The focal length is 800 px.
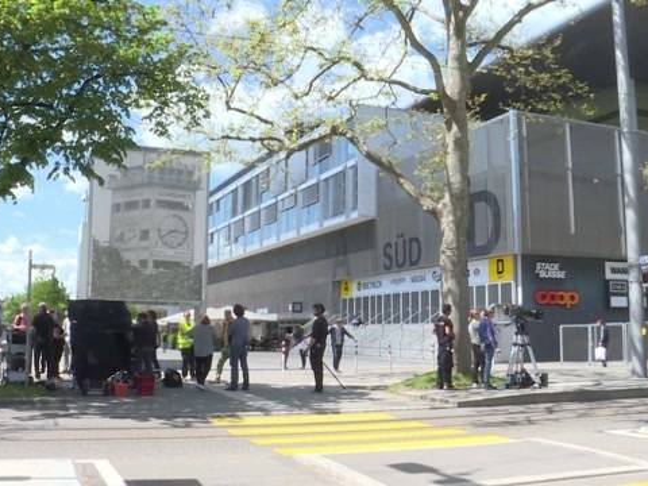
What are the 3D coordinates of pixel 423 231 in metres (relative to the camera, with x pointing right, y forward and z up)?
(4.75, 38.43, 0.55)

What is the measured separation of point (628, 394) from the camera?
16774 millimetres

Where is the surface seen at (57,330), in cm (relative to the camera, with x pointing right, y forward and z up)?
(-608, 1796, -199)

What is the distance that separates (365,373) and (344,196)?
22223mm

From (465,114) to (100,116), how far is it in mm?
8103

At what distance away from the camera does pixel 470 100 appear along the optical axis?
82.1 ft

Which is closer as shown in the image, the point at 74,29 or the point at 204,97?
the point at 74,29

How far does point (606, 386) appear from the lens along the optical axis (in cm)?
1718

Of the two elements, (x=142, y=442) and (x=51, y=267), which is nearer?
(x=142, y=442)

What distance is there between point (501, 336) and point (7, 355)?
18911 millimetres

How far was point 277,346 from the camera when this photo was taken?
50.8 metres

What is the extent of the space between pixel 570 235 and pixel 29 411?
82.9 feet

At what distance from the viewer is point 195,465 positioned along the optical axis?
27.6 ft

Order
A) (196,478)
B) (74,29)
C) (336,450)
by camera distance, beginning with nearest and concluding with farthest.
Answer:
1. (196,478)
2. (336,450)
3. (74,29)

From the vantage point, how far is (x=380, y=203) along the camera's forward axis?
139 ft

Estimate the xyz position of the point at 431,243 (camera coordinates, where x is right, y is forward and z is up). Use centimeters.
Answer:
(503, 3769, -3)

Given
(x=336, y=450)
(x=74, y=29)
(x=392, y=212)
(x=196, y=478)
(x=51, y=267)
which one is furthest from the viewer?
(x=392, y=212)

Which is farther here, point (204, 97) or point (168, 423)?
point (204, 97)

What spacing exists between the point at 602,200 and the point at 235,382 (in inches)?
883

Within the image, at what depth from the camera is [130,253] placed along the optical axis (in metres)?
18.3

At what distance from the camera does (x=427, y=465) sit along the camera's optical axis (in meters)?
8.46

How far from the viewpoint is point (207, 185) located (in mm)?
19823

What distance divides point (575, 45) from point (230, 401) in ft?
92.7
